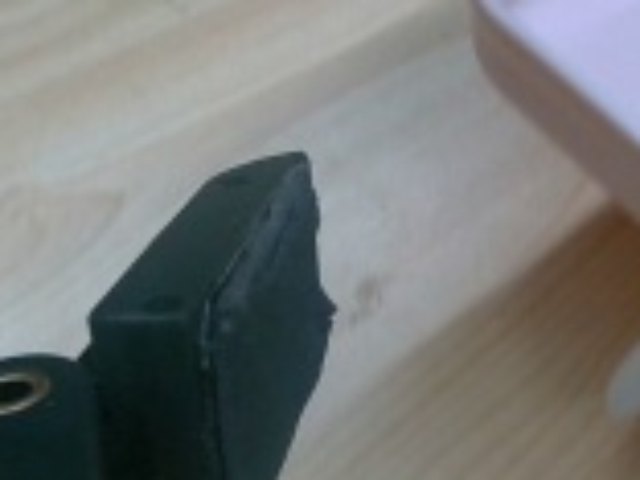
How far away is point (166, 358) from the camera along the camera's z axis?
0.254 ft

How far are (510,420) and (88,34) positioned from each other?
16.1 cm

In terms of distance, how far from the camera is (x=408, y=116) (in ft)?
0.87

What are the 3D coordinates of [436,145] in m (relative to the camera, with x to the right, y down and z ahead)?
(0.035, -0.028, 0.262)

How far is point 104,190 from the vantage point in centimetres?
24.8

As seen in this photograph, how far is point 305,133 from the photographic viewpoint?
261 mm

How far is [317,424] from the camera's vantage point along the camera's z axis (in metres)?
0.22

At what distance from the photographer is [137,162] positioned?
0.829 ft

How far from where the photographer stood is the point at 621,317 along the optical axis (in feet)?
0.79

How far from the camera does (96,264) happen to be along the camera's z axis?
0.24 m

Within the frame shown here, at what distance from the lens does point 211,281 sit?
8.2 centimetres

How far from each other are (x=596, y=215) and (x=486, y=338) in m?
0.05

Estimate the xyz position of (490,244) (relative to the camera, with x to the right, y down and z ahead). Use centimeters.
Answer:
(4.8, 0.1, 24.8)

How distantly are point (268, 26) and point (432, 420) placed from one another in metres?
0.13

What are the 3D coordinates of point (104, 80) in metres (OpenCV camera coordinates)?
(-0.058, -0.044, 0.264)

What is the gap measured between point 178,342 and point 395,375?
0.516 feet
